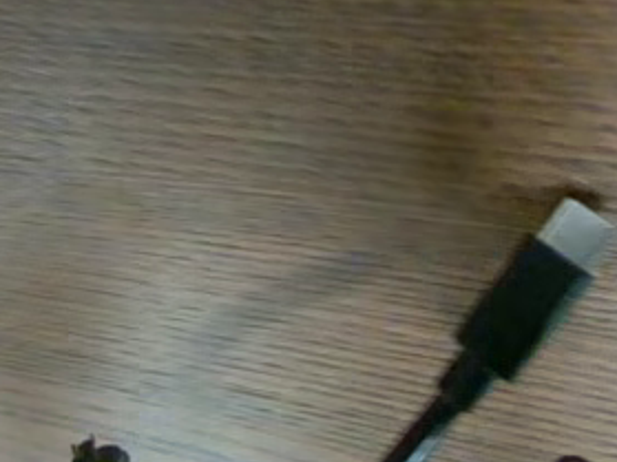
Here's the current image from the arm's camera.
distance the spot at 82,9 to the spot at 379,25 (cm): 4.7
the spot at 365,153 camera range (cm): 10.5
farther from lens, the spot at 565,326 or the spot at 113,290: spot at 113,290
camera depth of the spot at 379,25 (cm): 9.5
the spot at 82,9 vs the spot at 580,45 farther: spot at 82,9
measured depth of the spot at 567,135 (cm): 9.3
